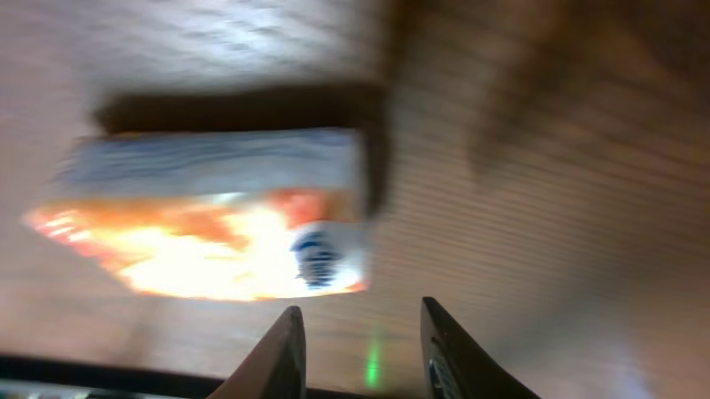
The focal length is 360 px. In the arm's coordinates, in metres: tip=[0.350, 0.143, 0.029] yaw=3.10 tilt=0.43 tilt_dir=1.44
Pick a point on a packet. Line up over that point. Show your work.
Packet: at (213, 215)
Going straight down, the gripper lands at: (353, 288)
Error right in the image ≈ -0.031 m
Error up in the image ≈ 0.031 m
Image right, in the arm's axes = (cos(yaw), sin(yaw)) = (cos(3.10), sin(3.10)) = (-0.999, 0.042)
Image up, in the arm's axes = (-sin(yaw), cos(yaw)) = (-0.042, -0.999)
Move = error right · image right + error up · image up = -0.031 · (-0.999, 0.042) + 0.031 · (-0.042, -0.999) = (0.030, -0.032) m
Goal = tip + move = (0.350, 0.143) + (0.030, -0.032) = (0.380, 0.111) m
Length of the move = √(0.030² + (-0.032)²) = 0.044 m
Lined up to begin with (within 0.02 m)? 0.044 ≥ 0.02, so no
